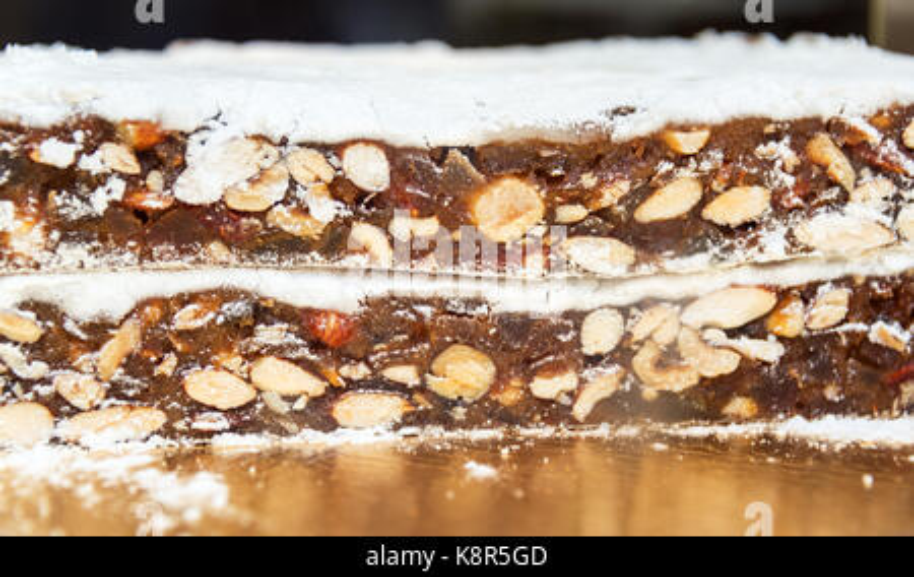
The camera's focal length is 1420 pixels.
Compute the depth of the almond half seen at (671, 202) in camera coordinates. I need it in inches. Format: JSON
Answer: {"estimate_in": 12.3}
